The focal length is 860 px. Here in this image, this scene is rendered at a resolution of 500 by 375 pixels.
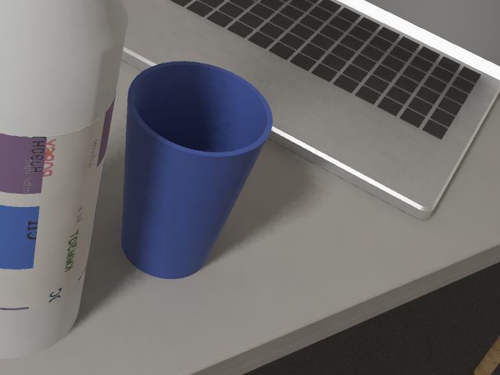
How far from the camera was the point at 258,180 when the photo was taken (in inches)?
22.68

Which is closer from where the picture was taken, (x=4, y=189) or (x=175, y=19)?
(x=4, y=189)

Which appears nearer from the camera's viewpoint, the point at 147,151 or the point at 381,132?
the point at 147,151

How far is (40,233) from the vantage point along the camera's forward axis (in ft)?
1.231

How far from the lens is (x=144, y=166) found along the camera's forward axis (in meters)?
0.436

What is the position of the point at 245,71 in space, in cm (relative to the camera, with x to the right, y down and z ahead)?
(-0.3, -8.7, 64.1)

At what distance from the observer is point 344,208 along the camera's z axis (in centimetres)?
57.6

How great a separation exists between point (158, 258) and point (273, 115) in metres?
0.173

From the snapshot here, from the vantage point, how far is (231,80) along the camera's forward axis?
1.540ft

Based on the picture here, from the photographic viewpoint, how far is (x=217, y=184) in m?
0.436

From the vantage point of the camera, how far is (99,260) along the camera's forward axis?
0.493 metres

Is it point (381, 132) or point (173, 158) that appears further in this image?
point (381, 132)

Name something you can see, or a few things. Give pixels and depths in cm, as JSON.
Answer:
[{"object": "cup", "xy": [182, 180], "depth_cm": 43.0}]

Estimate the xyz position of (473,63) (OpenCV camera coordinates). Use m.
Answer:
(0.188, -0.105, 0.726)

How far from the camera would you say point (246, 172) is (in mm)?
446

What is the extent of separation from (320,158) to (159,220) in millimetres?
172

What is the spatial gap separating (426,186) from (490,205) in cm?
5.6
